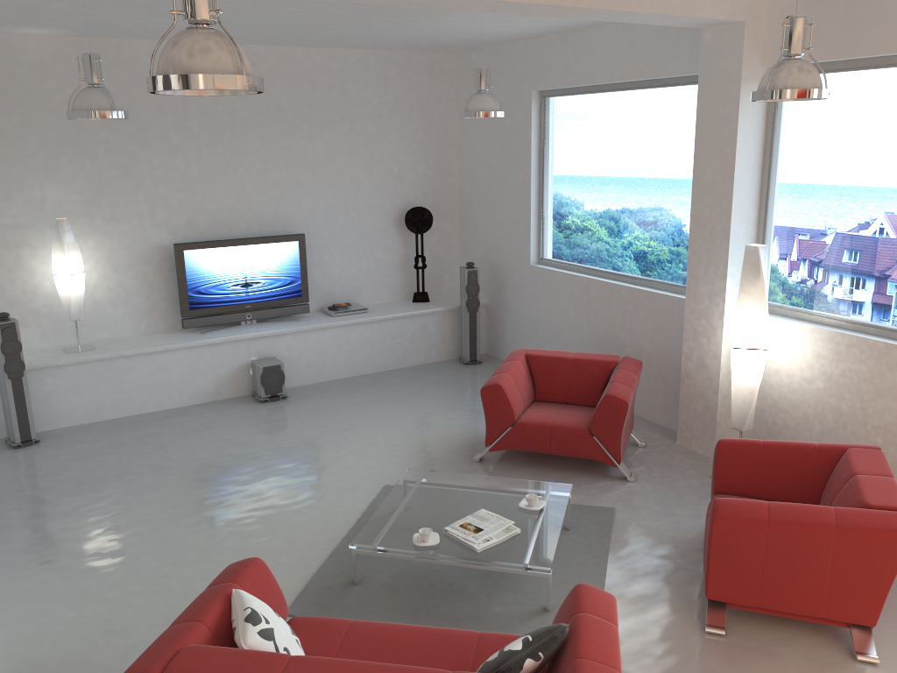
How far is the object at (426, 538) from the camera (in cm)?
446.9
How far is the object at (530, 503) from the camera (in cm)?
487.4
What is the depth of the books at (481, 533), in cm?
457.8
